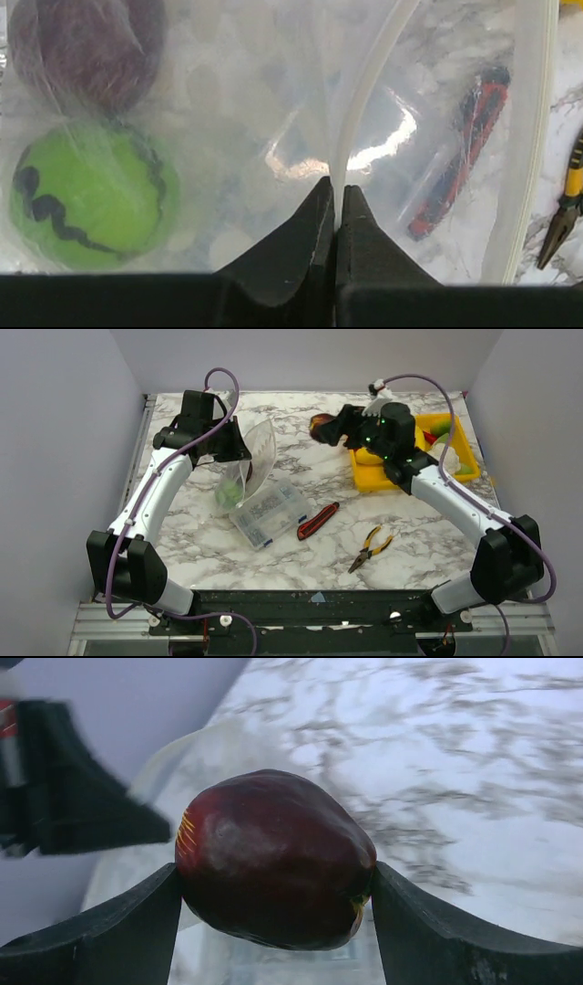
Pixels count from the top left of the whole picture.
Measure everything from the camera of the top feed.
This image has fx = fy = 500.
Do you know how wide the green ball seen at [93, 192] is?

Around 93 millimetres

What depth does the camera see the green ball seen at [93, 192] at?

Around 294 millimetres

